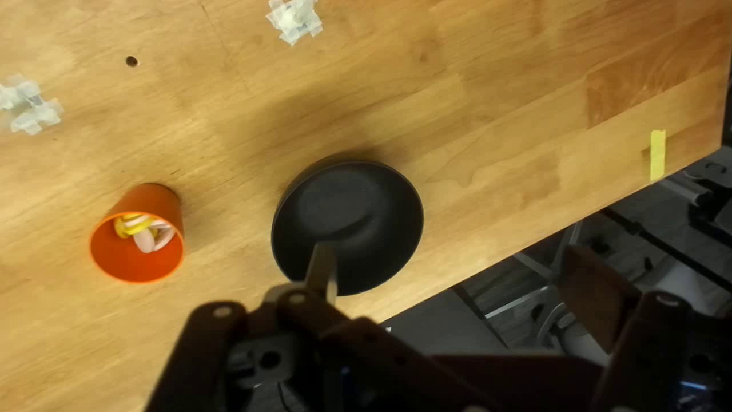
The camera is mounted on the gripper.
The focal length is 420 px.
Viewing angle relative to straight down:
33°
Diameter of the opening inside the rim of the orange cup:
72 millimetres
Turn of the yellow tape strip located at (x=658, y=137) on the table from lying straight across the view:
70°
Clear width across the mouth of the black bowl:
160 millimetres
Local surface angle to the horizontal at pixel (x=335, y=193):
0°
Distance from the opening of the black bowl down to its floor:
60 millimetres
